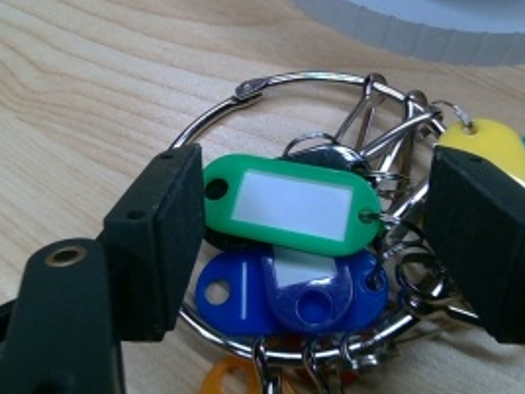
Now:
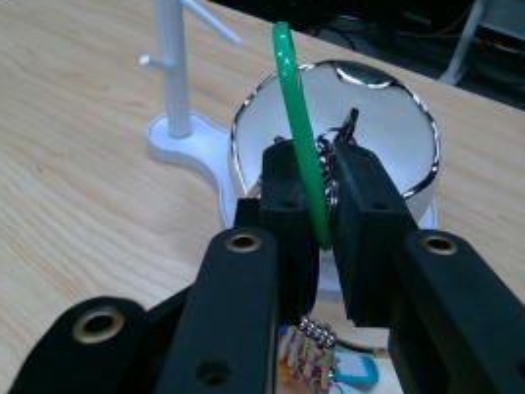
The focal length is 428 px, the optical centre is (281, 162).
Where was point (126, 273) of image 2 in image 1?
[92, 47]
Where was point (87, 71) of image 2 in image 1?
out of view
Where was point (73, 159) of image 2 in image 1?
out of view
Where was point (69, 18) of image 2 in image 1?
out of view
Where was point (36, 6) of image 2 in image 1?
out of view
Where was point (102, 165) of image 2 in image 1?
out of view
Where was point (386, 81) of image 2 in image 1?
out of view
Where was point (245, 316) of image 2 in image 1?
on the gripper
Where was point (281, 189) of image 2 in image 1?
on the gripper
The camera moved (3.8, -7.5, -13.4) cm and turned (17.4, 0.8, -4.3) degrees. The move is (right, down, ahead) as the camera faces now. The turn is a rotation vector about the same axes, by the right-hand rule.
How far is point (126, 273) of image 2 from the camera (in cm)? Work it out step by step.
Same point in image 1: (92, 47)
Lens distortion: small
With the camera's turn undone = (92, 47) rotated by (-17.4, -0.8, 4.3) degrees = (96, 166)
Disparity in y = 166 − 273 = -107 px
Pixels from centre = 166 − 162 = 4 px
Depth = (focal length × move down − pixels from centre × move ahead) / disparity = (428 × (-7.5) − 4 × (-13.4)) / (-107) = (-3210 − (-53.6)) / (-107) = -3156.4 / (-107) = 29.5 cm
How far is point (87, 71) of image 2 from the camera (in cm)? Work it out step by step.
Same point in image 1: out of view, so can't triangulate
Depth ≈ 46.6 cm
